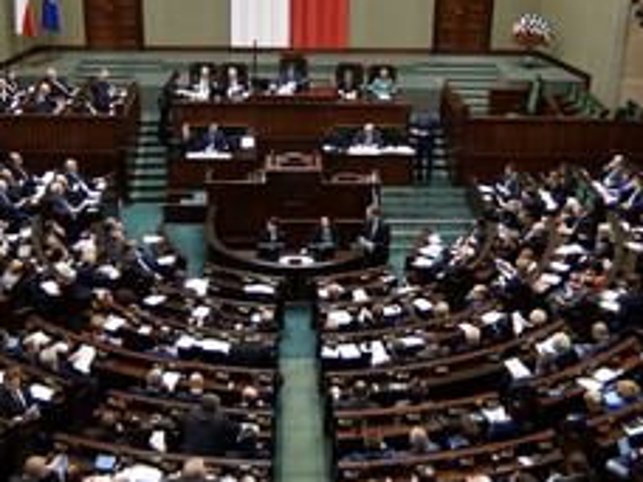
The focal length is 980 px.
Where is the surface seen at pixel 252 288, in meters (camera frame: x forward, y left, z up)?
(12.20, 0.87, -0.58)

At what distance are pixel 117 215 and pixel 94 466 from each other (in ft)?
26.3

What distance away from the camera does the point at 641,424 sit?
8.73 meters

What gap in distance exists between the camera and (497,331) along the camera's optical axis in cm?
1063

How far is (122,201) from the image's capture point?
16328 millimetres

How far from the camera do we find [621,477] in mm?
8137

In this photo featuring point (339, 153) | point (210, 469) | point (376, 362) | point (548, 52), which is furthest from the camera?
point (548, 52)

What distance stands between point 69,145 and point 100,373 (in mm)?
7023

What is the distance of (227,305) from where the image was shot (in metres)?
11.6

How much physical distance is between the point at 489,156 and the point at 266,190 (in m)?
4.12

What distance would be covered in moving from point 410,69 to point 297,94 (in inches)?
183

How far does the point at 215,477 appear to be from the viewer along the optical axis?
800 cm

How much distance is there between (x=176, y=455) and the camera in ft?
27.4

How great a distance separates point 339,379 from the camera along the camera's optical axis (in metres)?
9.64

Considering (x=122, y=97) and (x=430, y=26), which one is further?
(x=430, y=26)

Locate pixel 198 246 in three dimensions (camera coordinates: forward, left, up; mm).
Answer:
(14817, 1867, -70)

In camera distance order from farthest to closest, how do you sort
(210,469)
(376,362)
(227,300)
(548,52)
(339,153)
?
(548,52), (339,153), (227,300), (376,362), (210,469)

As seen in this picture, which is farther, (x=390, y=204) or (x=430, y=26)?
(x=430, y=26)

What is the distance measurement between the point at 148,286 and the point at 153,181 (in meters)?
5.07

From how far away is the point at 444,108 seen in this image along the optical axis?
718 inches

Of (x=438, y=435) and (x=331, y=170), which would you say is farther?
(x=331, y=170)

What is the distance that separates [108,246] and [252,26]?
10.6 meters

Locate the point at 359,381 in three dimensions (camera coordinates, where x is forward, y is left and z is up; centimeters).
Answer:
(970, -37, -136)
